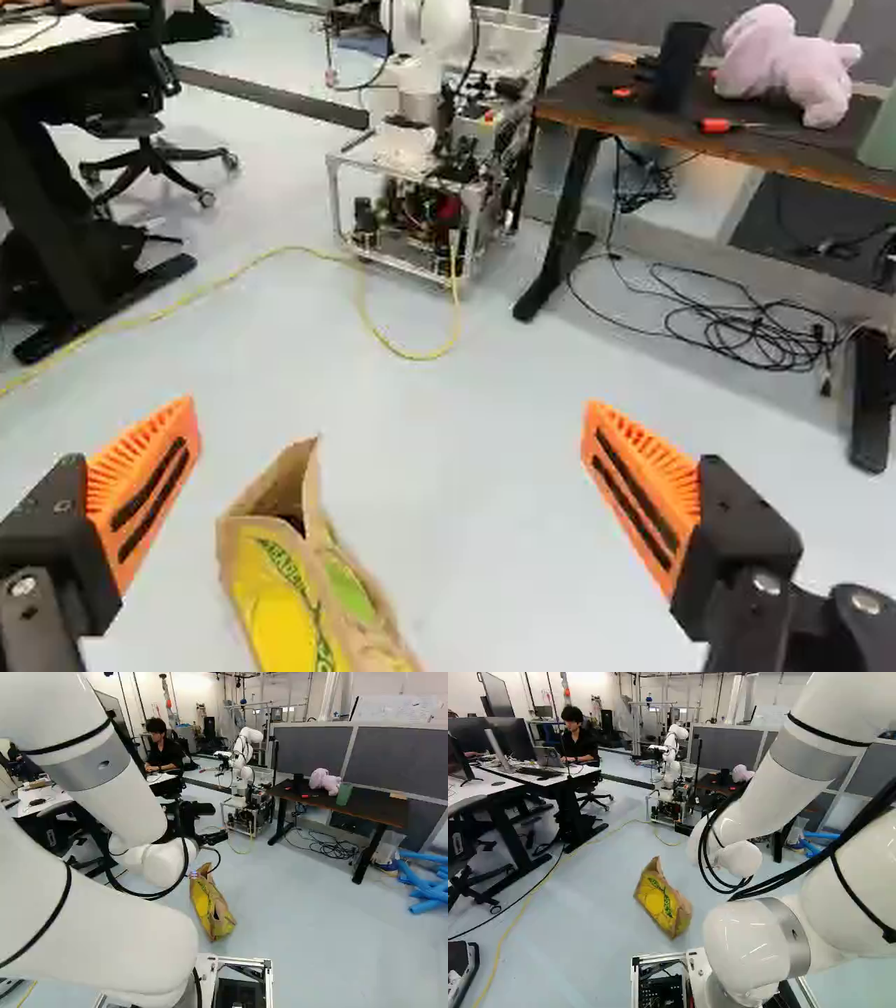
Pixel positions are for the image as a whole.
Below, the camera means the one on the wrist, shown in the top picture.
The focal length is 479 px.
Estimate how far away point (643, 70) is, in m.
1.19
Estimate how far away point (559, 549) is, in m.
0.95
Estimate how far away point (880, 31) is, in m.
1.09
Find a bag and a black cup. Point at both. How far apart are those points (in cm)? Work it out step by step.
Bag: at (323, 632), depth ≈ 64.2 cm
Black cup: at (683, 67), depth ≈ 97.3 cm
Offset across the image ≈ 116.3 cm
Depth offset = 97.3 − 64.2 = 33.1 cm
Straight-line distance = √(offset across the image² + depth offset²) = √(116.3² + 33.1²) = 120.9 cm
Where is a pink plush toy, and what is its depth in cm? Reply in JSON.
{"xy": [791, 62], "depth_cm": 95.8}
